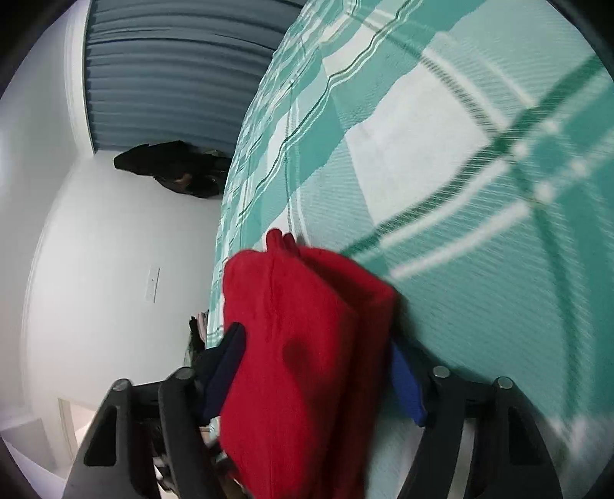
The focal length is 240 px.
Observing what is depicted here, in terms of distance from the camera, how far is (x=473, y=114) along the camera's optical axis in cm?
6.1

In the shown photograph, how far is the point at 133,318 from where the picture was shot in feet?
5.203

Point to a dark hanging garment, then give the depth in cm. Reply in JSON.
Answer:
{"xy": [172, 169], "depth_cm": 188.1}

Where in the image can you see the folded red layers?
(307, 326)

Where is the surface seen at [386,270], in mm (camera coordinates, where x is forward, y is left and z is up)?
(98, -34, -3)

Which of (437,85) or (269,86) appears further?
(269,86)

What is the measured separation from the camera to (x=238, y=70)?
1.446 m

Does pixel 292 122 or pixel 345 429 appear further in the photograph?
pixel 292 122

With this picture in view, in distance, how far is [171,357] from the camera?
5.391ft

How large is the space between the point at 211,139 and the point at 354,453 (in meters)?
2.703

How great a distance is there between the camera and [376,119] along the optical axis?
0.377ft

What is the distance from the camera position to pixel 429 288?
0.253 ft

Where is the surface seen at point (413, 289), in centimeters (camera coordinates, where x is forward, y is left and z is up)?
(8.4, -4.1, -1.0)

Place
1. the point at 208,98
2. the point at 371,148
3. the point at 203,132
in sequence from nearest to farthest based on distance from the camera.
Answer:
1. the point at 371,148
2. the point at 208,98
3. the point at 203,132

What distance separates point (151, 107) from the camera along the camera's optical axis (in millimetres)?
1530

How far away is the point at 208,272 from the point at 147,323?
76.7 centimetres

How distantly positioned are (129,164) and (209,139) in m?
0.914

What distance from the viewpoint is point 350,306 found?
0.101 m

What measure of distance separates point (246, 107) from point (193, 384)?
7.896 feet
